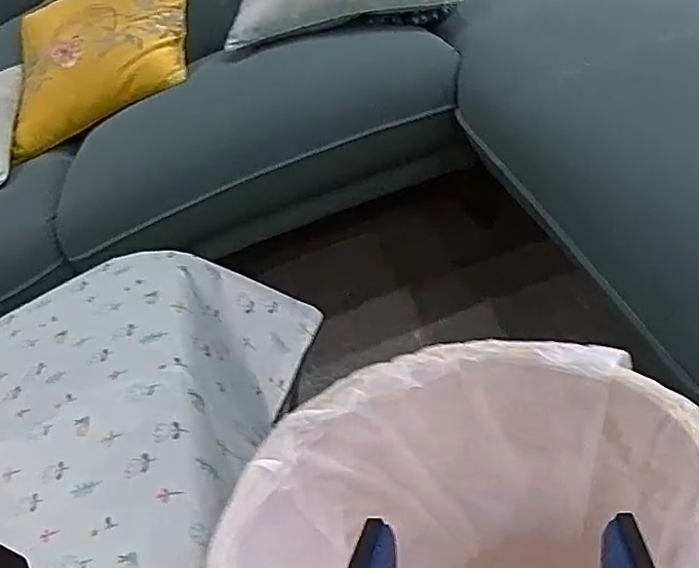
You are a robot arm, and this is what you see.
I'm trying to figure out if pixel [299, 494] or pixel [632, 139] is closer to the camera. Which? -> Pixel [299, 494].
Estimate the camera's range to pixel [464, 228]. [mm] -> 1221mm.
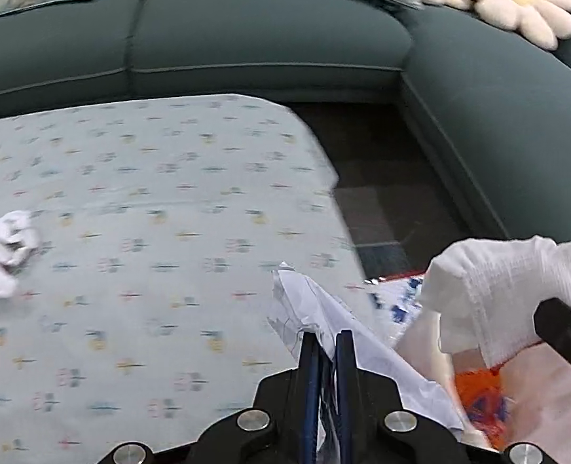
I'm trying to figure out if pixel [503, 101] or pixel [378, 69] is closer to the camera. Which? -> Pixel [503, 101].
Estimate the camera's range to pixel [115, 135]. [mm] -> 444mm.
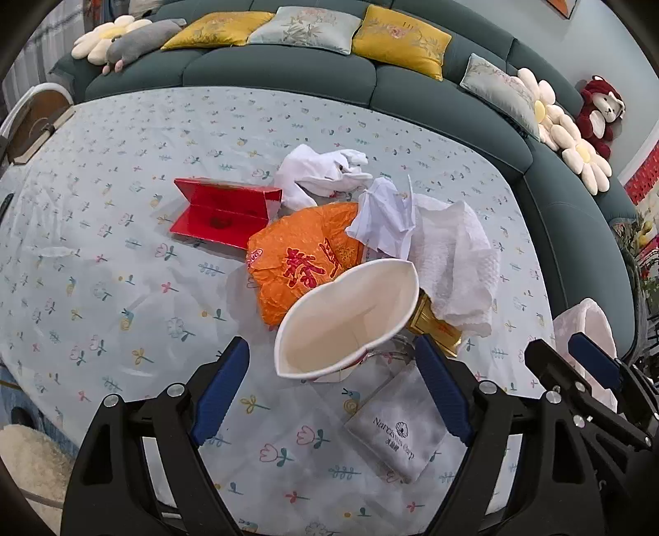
I'm trying to figure out if pixel [248, 179] or pixel [209, 213] is closer to the camera. Which? -> Pixel [209, 213].
Estimate the camera's range to pixel [147, 201]. [mm] -> 216mm.
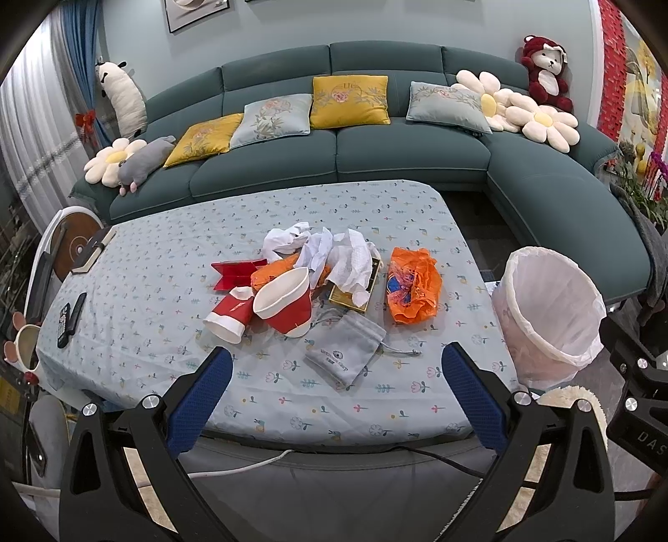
I'm trying to figure out if pixel [195, 112] or pixel [256, 424] is closer to the camera. Which? -> Pixel [256, 424].
Estimate the camera's range to pixel [277, 485]. [mm] -> 214mm.
